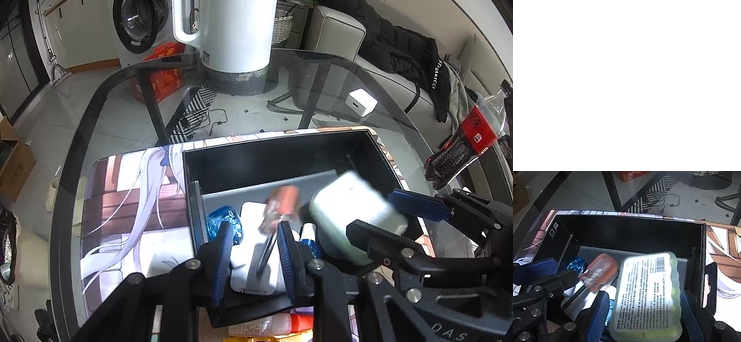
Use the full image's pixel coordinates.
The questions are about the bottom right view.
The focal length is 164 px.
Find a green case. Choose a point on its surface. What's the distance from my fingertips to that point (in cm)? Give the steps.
Where the fingertips would meet: at (645, 299), depth ≈ 12.9 cm
Green case: at (650, 296), depth ≈ 11.0 cm
Forward = object depth − fingertip depth = 11.0 − 12.9 = -1.9 cm
Right of the fingertips ≈ 0.3 cm
Down from the fingertips ≈ -0.8 cm
Distance = √(forward² + right² + down²) = √((-1.9)² + 0.3² + (-0.8)²) = 2.1 cm
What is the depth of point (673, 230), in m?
0.163
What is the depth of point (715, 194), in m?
0.272
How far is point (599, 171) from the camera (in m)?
0.369
